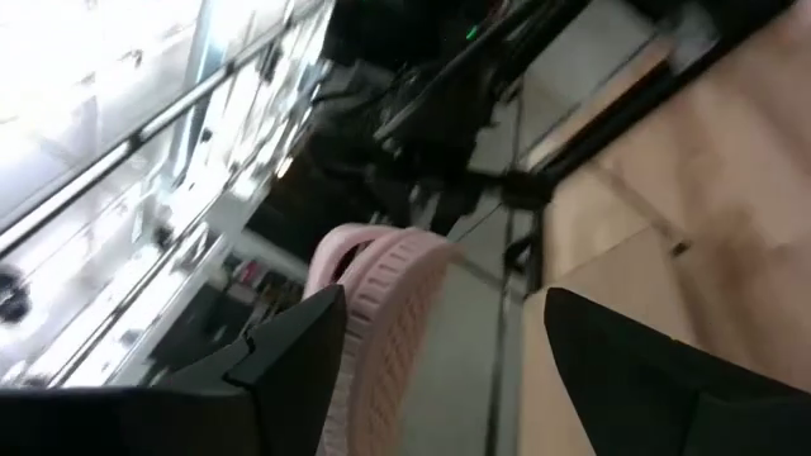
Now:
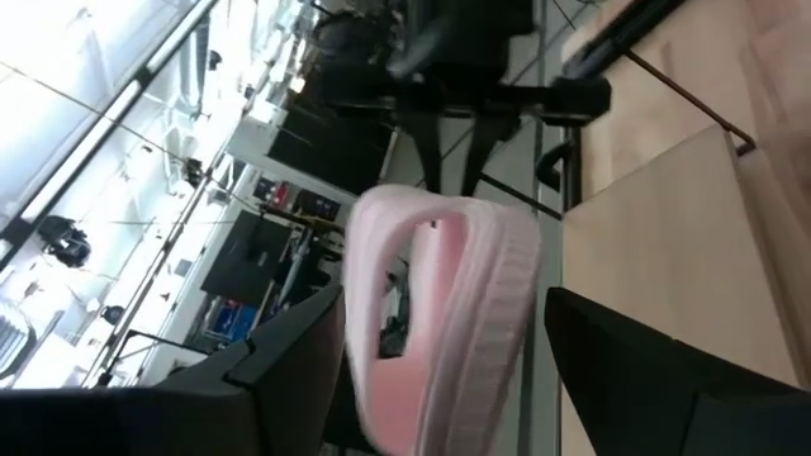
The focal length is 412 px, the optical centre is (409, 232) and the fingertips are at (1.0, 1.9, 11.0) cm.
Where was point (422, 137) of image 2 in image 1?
[396, 210]
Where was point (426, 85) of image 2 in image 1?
[404, 157]
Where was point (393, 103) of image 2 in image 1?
[374, 171]
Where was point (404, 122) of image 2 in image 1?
[382, 203]
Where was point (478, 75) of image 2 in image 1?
[449, 153]
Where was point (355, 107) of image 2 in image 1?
[342, 169]
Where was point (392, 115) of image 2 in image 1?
[372, 185]
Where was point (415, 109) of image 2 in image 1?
[392, 178]
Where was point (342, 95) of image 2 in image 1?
[332, 158]
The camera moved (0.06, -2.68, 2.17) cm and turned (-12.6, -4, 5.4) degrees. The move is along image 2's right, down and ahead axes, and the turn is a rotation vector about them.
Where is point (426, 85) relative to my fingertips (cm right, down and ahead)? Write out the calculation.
In image 1: (404, 157)
Lens distortion: small
With the camera's turn undone = (404, 157) rotated by (12.6, 4, -5.4) degrees = (421, 57)
Disparity in y = 57 - 85 = -28 px
Pixels from centre = 57 - 232 = -175 px
Depth = (focal length * move down - pixels from centre * move ahead) / disparity = (412 * (-2.68) - (-175) * 2.17) / (-28) = (-1104.16 - (-379.75)) / (-28) = -724.41 / (-28) = 25.9 cm
Right of the camera = (x - centre x) * depth / focal length = (426 - 409) * 25.9 / 412 = 1.1 cm
Down from the camera = (y - centre y) * depth / focal length = (85 - 232) * 25.9 / 412 = -9.2 cm
From the fingertips = (right, down, depth) - fingertips = (1.1, -9.2, 25.9) - (1.0, 1.9, 11.0) = (0.1, -11.1, 14.9) cm
Would closing now pinch that exact spot? no
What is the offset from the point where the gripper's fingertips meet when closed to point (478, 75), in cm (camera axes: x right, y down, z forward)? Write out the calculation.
In image 1: (449, 153)
Lens distortion: small
With the camera's turn undone = (449, 153) rotated by (12.6, 4, -5.4) degrees = (470, 47)
Disparity in y = 47 - 75 = -28 px
Pixels from centre = 47 - 232 = -185 px
Depth = (focal length * move down - pixels from centre * move ahead) / disparity = (412 * (-2.68) - (-185) * 2.17) / (-28) = (-1104.16 - (-401.45)) / (-28) = -702.71 / (-28) = 25.1 cm
Right of the camera = (x - centre x) * depth / focal length = (478 - 409) * 25.1 / 412 = 4.2 cm
Down from the camera = (y - centre y) * depth / focal length = (75 - 232) * 25.1 / 412 = -9.6 cm
From the fingertips = (right, down, depth) - fingertips = (4.2, -9.6, 25.1) - (1.0, 1.9, 11.0) = (3.2, -11.5, 14.1) cm
Would closing now pinch that exact spot? no
